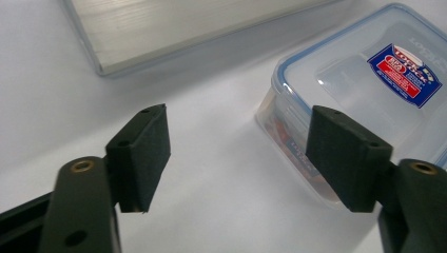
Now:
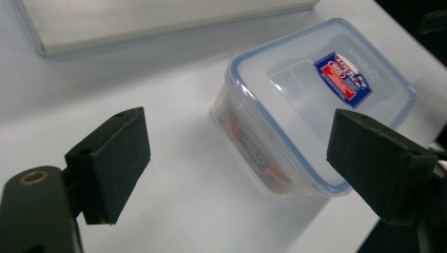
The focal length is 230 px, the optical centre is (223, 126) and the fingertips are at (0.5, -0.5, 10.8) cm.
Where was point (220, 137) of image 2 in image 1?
[267, 143]
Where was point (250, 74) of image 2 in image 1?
[297, 76]
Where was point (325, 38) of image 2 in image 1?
[380, 28]
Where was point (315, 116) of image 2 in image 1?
[367, 114]
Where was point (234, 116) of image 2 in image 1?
[282, 121]
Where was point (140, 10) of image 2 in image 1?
[182, 20]
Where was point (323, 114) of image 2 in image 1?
[377, 112]
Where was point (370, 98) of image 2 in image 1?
[438, 93]
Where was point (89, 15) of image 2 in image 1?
[136, 32]
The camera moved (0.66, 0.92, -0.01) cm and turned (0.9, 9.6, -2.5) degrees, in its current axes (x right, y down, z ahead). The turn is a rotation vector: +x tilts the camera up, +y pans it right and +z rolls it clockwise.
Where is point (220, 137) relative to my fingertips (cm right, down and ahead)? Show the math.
In image 1: (267, 143)
Lens distortion: small
With the camera's turn undone = (267, 143) rotated by (-0.9, -9.6, 2.5) degrees = (227, 147)
Shift in y = 147 - 137 = 10 px
Pixels from centre = 147 - 126 = 21 px
Depth = (focal length * move down - pixels from centre * move ahead) / shift = (230 * 0.92 - 21 * (-0.01)) / 10 = (211.6 - (-0.21)) / 10 = 211.81 / 10 = 21.2 cm
Right of the camera = (x - centre x) * depth / focal length = (220 - 223) * 21.2 / 230 = -0.3 cm
Down from the camera = (y - centre y) * depth / focal length = (137 - 126) * 21.2 / 230 = 1.0 cm
Offset = (right, down, depth) - fingertips = (-0.3, 1.0, 21.2) - (0.5, -0.5, 10.8) = (-0.8, 1.5, 10.4) cm
Between the fingers? no
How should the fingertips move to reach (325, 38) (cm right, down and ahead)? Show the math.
In image 1: (380, 28)
Lens distortion: small
With the camera's turn undone = (380, 28) rotated by (-0.9, -9.6, 2.5) degrees = (332, 46)
Shift in y = 46 - 38 = 8 px, too small to triangulate
Depth ≈ 22.6 cm
Right of the camera ≈ 10.1 cm
Down from the camera ≈ -8.8 cm
Offset = (right, down, depth) - fingertips = (10.1, -8.8, 22.6) - (0.5, -0.5, 10.8) = (9.6, -8.3, 11.8) cm
Between the fingers? no
